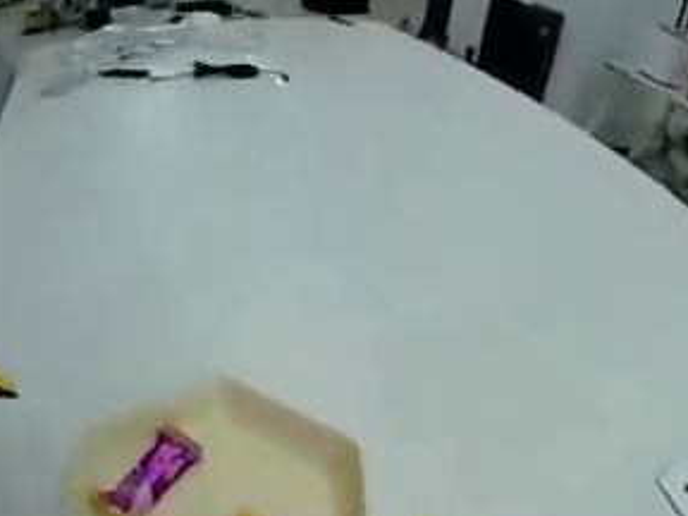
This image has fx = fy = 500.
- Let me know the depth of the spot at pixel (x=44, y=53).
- 1.177 meters.
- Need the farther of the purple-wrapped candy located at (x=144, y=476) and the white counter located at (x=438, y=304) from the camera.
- The white counter.
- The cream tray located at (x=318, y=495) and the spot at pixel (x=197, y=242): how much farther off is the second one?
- 0.221 meters.
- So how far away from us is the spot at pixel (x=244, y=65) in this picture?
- 1.039 meters.
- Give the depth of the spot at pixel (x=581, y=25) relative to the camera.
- 2.282 meters.
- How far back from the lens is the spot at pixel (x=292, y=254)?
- 0.546 meters.
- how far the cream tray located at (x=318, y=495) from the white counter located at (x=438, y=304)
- 0.249 meters.
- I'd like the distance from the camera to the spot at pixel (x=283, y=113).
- 0.869 meters.
